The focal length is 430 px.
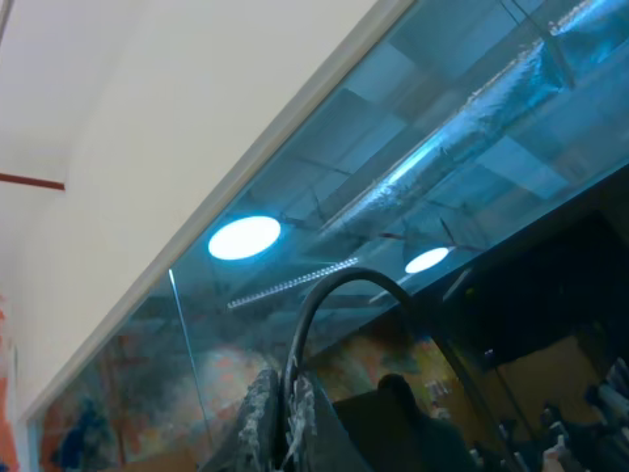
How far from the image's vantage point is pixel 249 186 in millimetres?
1132

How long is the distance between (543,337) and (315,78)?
2819 millimetres

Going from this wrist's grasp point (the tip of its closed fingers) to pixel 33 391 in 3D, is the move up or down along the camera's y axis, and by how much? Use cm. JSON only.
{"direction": "down", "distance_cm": 72.0}

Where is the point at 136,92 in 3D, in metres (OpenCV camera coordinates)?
(-0.609, -0.491, 1.420)

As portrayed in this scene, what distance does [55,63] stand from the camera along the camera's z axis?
1.526m

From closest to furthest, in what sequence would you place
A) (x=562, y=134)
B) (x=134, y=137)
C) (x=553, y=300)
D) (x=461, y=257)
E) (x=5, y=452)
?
(x=134, y=137) < (x=5, y=452) < (x=562, y=134) < (x=553, y=300) < (x=461, y=257)

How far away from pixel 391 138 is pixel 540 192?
1240mm

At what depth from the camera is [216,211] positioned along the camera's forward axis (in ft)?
3.838

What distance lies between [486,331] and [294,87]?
286.8 centimetres

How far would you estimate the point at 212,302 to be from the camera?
324.0 cm

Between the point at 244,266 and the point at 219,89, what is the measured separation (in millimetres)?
2135

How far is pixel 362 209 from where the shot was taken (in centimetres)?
296.6

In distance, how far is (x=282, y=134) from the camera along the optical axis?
0.998 m

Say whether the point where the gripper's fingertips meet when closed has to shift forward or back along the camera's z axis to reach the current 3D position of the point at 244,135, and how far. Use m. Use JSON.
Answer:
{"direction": "forward", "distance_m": 0.948}

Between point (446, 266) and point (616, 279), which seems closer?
point (616, 279)

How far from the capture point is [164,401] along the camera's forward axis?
263.8cm

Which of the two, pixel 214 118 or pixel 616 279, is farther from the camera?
pixel 616 279

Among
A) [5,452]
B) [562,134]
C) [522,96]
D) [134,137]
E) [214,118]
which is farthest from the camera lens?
[562,134]

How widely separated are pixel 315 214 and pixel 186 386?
1.446 meters

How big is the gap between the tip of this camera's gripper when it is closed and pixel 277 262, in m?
3.108

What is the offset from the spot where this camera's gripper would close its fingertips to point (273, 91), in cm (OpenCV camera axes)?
(-9.1, -36.8, 88.1)

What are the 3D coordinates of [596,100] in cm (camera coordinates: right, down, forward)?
(160.0, -77.1, 248.1)

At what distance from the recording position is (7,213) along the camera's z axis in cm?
208.7

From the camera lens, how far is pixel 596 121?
2.596 m

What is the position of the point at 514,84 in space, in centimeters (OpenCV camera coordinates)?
(108.0, -82.1, 235.3)

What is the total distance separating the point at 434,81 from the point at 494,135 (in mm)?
597

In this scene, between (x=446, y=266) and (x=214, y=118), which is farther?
(x=446, y=266)
